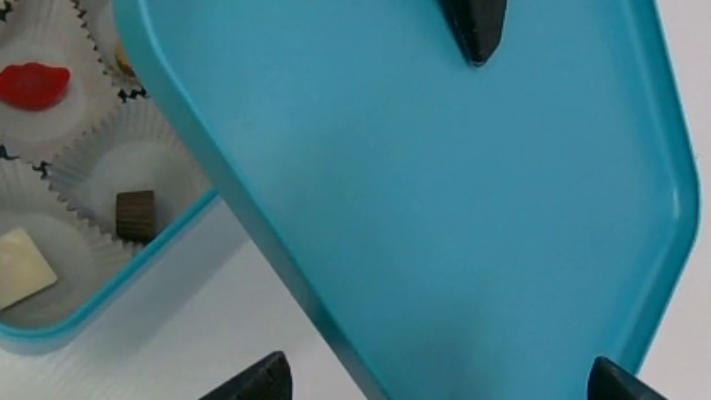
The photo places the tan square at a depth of 27.7 cm.
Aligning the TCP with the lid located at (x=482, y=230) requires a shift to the right.
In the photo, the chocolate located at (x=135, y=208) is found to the left of the gripper.
